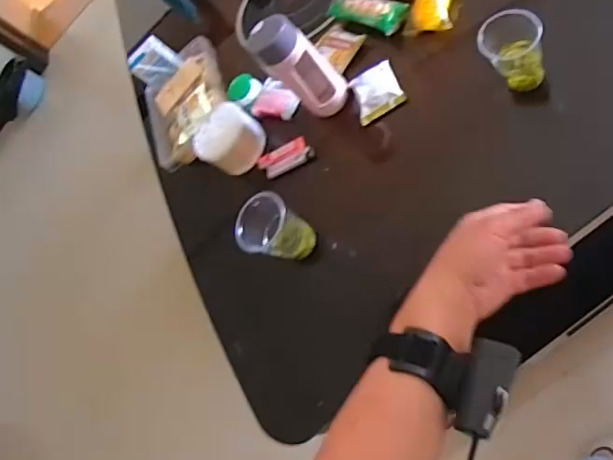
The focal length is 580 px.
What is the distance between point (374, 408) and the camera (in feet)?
1.21

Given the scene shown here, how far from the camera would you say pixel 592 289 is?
1.06 m

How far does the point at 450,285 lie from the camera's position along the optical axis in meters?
0.42

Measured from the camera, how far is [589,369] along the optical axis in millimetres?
1033

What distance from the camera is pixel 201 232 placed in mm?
923

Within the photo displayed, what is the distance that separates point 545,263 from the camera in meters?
0.48

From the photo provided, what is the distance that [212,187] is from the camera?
0.93 m

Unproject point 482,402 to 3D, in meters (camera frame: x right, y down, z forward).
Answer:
(0.118, 0.119, 0.371)

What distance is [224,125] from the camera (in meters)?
0.89

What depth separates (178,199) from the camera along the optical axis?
0.96 meters
